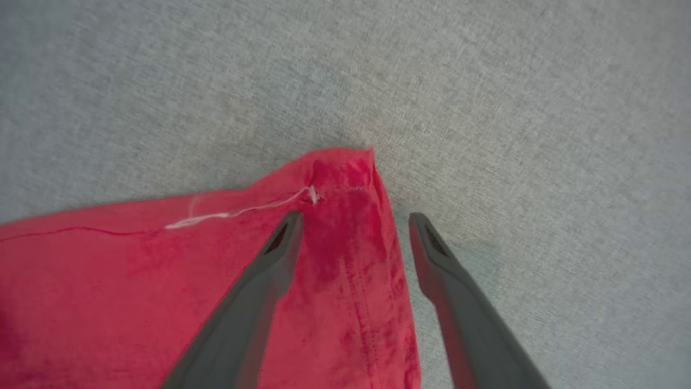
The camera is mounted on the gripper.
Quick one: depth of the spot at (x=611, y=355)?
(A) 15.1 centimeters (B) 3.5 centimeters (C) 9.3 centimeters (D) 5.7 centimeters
A
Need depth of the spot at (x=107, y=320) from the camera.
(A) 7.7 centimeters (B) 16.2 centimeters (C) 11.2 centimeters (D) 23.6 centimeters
C
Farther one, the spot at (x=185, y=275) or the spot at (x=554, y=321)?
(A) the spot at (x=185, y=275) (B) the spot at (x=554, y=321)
B
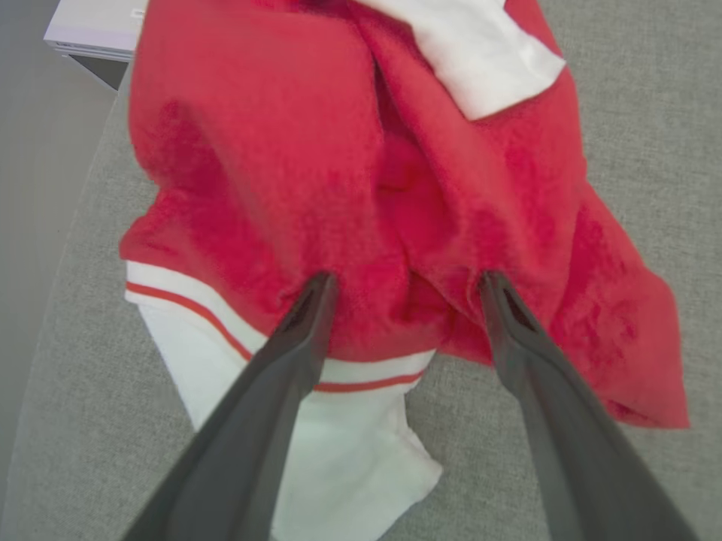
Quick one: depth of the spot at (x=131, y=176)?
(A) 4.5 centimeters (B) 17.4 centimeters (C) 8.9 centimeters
B
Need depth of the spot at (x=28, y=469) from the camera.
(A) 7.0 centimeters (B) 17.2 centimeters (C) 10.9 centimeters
B
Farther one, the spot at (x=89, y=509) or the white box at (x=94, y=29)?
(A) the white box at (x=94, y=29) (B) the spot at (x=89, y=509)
A
